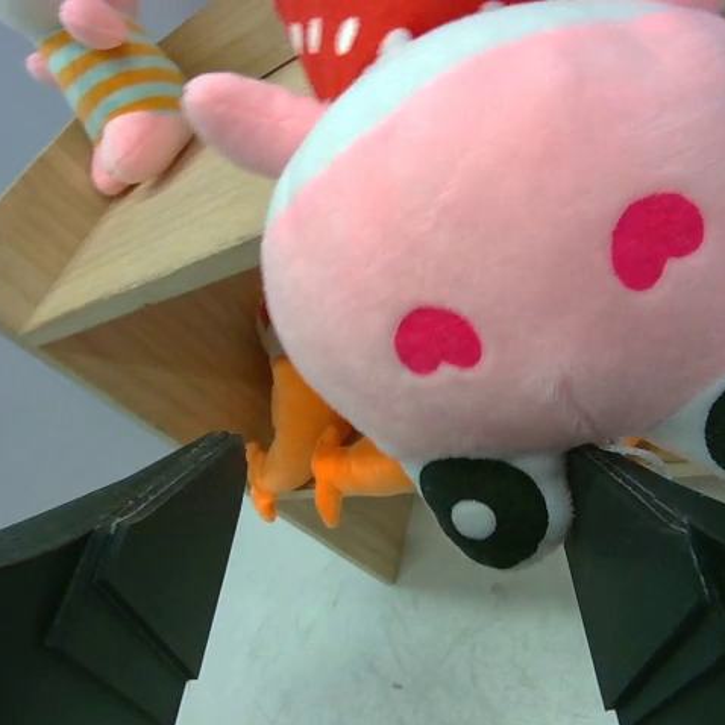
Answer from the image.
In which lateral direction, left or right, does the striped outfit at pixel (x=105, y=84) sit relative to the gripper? left
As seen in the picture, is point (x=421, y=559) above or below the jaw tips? below
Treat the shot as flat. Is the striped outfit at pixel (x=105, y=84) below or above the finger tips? above
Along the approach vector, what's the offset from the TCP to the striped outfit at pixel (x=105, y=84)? 270 mm
